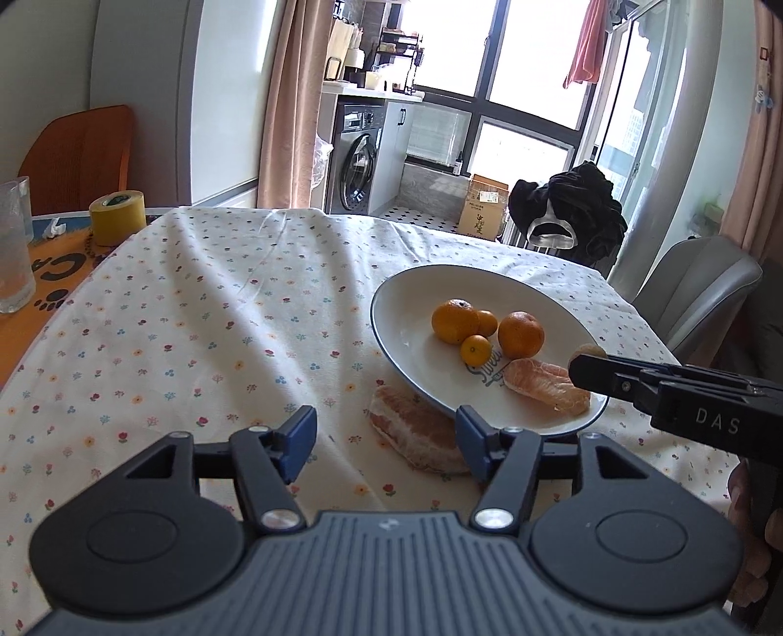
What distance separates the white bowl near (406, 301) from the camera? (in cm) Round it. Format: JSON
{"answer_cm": 31}

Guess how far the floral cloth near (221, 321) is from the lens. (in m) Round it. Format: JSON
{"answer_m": 0.27}

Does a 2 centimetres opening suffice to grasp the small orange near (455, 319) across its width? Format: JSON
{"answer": false}

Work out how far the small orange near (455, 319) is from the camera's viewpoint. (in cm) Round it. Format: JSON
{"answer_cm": 29}

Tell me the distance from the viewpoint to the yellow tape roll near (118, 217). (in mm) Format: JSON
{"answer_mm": 345}

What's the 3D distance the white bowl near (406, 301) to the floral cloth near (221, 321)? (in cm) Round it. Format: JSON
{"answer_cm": 16}

